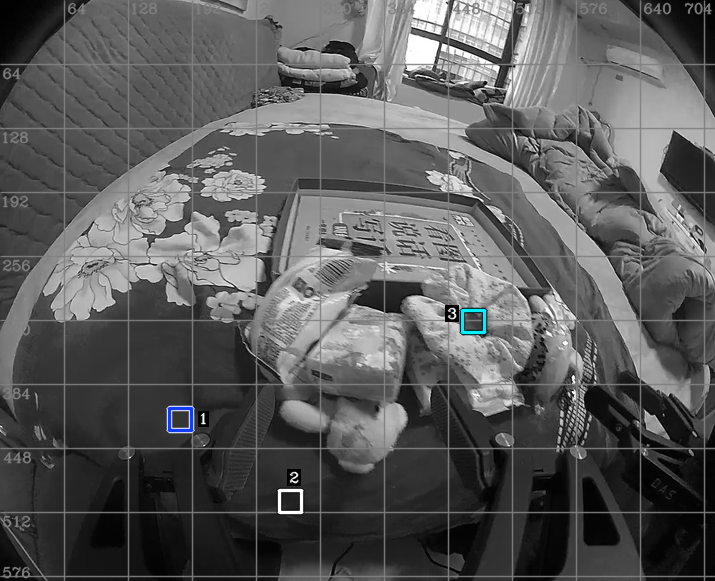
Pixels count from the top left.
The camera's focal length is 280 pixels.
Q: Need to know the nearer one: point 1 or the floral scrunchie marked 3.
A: point 1
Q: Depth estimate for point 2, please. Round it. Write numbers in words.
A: fourteen centimetres
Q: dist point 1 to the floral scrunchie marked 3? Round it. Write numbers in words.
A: twenty-four centimetres
